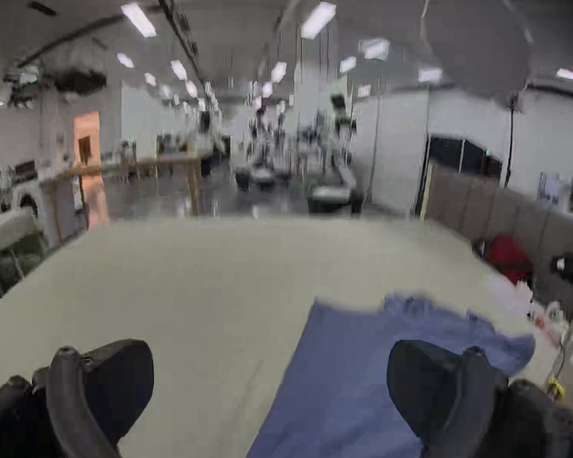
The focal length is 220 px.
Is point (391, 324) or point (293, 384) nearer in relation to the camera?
point (293, 384)

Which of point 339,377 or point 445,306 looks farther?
point 445,306

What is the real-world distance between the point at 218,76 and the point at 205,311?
8766 mm

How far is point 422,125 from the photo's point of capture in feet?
7.632

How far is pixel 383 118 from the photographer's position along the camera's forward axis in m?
2.991

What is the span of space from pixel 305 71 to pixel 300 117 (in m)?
1.414

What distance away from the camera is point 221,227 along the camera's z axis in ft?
3.039

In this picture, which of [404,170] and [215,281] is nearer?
[215,281]

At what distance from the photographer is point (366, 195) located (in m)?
3.708

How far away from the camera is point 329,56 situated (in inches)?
191.63

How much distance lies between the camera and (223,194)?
3787 mm

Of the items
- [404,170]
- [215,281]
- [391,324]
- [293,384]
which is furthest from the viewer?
[404,170]

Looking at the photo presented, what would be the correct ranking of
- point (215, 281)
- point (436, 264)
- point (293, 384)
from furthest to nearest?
1. point (436, 264)
2. point (215, 281)
3. point (293, 384)

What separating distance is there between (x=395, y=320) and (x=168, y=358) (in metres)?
0.476

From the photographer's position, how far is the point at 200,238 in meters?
0.802

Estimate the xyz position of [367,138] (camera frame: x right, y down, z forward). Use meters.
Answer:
(1.446, -1.602, 3.489)

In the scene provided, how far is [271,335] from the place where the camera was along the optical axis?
388mm

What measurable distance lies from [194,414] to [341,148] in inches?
103.68

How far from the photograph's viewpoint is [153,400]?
21.5cm

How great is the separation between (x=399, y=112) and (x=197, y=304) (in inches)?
136.50

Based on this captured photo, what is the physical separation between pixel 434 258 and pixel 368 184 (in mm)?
3113

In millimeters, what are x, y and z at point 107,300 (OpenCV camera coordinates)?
(-447, 178, 399)

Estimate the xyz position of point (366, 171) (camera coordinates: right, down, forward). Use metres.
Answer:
(1.424, -1.032, 3.651)
